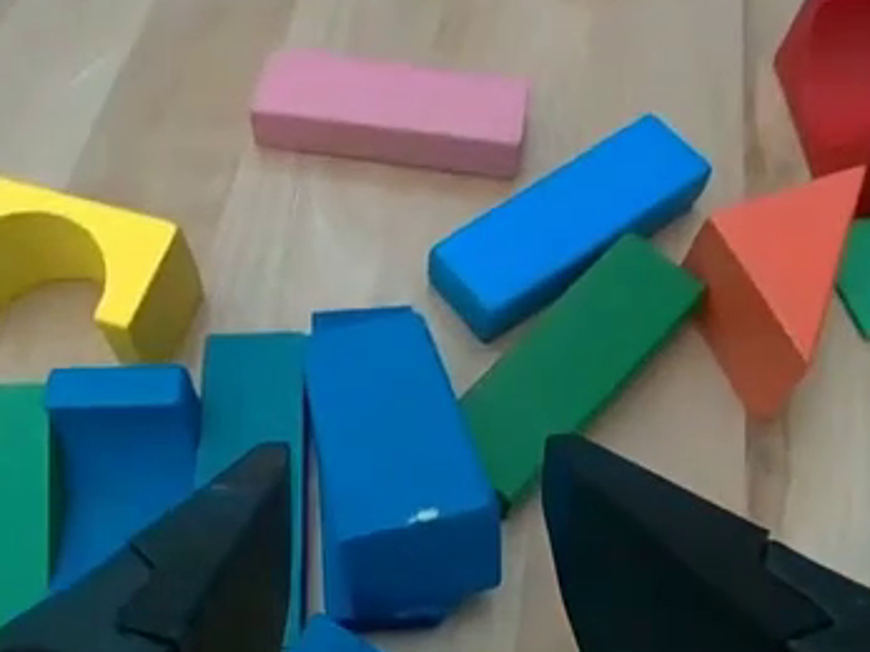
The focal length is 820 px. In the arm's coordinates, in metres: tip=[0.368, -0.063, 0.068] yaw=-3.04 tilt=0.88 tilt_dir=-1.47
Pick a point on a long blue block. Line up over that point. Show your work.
Long blue block: at (394, 465)
Going straight down, the gripper lands at: (394, 575)
Gap right in the picture ≈ 0.001 m
Gap up in the picture ≈ 0.019 m
Picture right, in the arm's axes = (cos(yaw), sin(yaw)) = (cos(-3.04), sin(-3.04)) = (-0.995, -0.101)
Picture up, in the arm's axes = (-sin(yaw), cos(yaw)) = (0.101, -0.995)
Move = gap right · picture right + gap up · picture up = 0.001 · (-0.995, -0.101) + 0.019 · (0.101, -0.995) = (0.001, -0.019) m
New position = tip + move = (0.368, -0.063) + (0.001, -0.019) = (0.369, -0.082) m
Length of the move = √(0.001² + (-0.019)²) = 0.019 m
Lined up before moving (within 0.02 m)? 0.019 < 0.02, so yes
